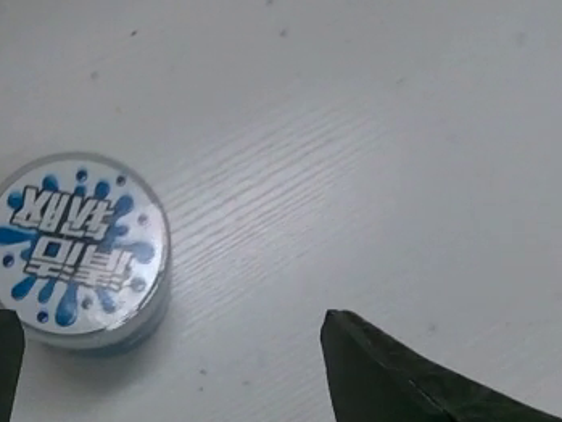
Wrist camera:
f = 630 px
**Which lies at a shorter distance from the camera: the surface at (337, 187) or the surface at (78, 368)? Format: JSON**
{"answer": "surface at (78, 368)"}

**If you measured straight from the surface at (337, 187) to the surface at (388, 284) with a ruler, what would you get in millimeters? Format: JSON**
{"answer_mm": 48}

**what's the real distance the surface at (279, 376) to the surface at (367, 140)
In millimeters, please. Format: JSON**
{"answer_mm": 115}

